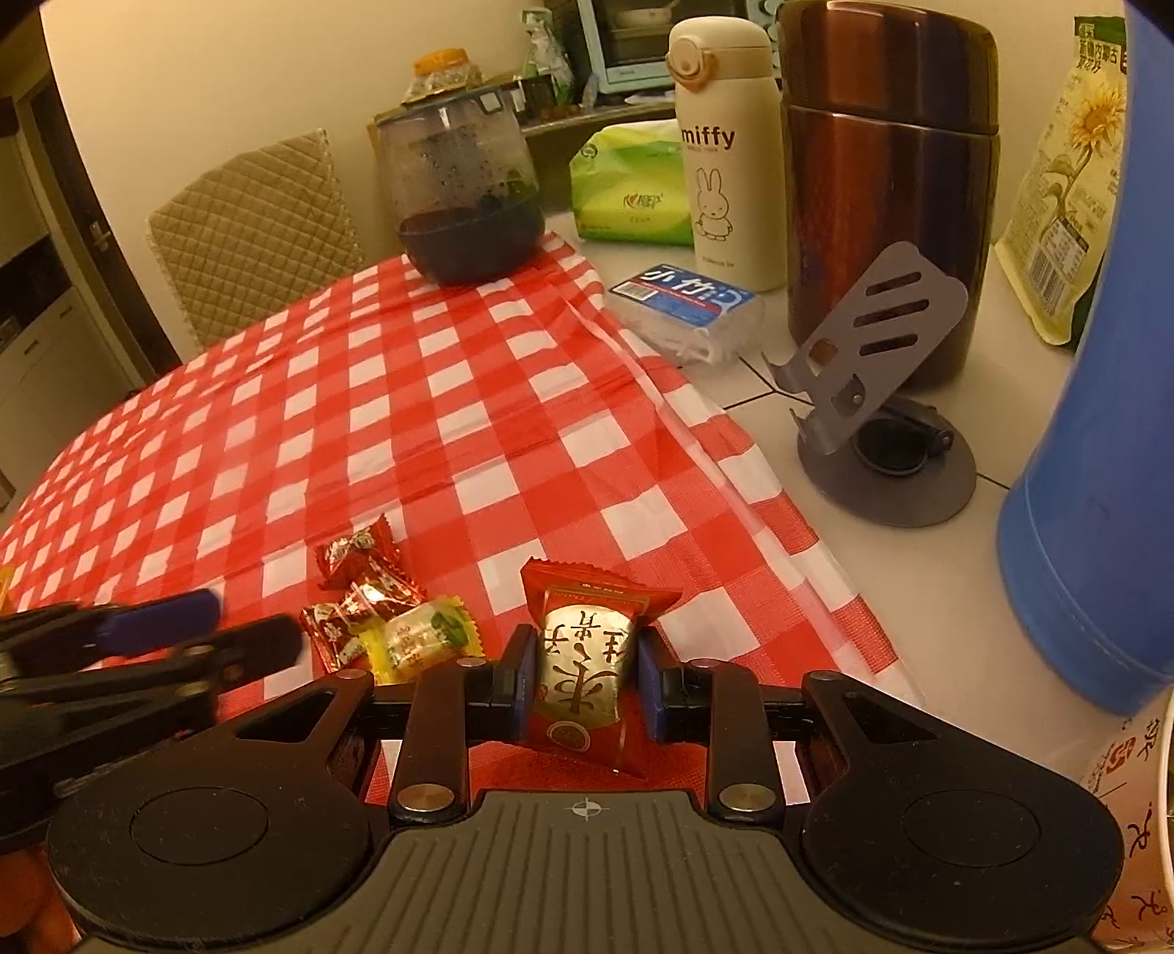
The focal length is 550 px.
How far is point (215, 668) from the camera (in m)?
0.131
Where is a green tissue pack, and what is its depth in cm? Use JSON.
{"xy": [629, 194], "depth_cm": 40.6}
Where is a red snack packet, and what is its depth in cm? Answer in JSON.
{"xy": [588, 614], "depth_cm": 13.3}
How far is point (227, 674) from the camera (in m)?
0.137
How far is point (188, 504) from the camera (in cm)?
30.6
